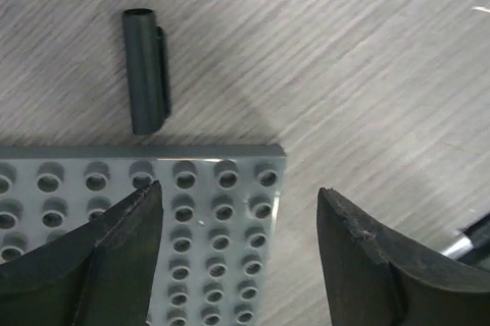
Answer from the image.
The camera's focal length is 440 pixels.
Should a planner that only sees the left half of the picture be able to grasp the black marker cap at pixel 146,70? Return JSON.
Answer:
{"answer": "yes"}
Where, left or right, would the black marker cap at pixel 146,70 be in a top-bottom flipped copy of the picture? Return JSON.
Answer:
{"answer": "left"}
